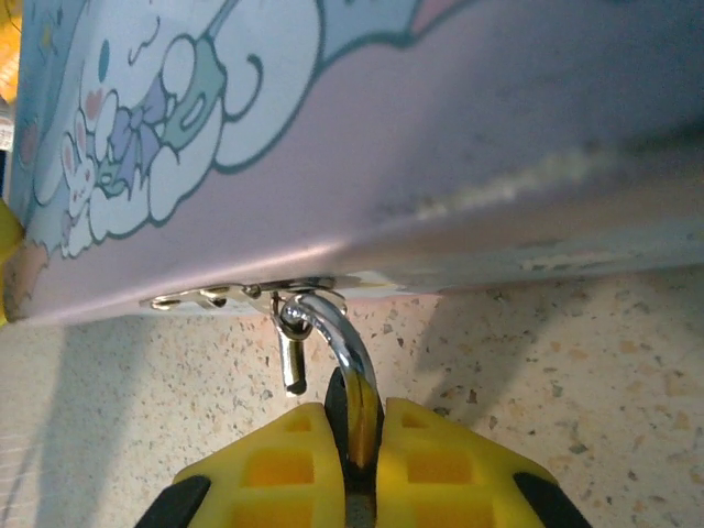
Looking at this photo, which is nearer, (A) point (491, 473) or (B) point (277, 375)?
(A) point (491, 473)

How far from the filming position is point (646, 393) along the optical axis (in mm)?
80

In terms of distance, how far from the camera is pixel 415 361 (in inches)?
4.52

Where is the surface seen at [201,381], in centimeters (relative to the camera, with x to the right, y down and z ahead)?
(-6.5, 4.9, 18.5)

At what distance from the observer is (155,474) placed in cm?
20.6

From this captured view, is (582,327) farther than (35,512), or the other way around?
(35,512)

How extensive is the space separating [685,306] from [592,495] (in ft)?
0.135

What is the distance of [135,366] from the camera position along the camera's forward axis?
23.1 centimetres

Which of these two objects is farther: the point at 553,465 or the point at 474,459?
the point at 553,465

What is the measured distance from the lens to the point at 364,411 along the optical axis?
0.251ft

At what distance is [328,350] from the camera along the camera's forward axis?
13.6cm

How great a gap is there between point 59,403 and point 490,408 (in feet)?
1.093

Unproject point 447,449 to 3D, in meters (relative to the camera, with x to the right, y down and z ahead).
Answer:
(0.016, 0.030, 0.072)

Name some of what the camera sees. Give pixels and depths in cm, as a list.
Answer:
- padlock [343,343]: 7.7 cm
- short silvery stub [292,365]: 9.7 cm

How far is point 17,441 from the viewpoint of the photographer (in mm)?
385

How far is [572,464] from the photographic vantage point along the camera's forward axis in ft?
0.287

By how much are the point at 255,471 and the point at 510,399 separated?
0.194 ft
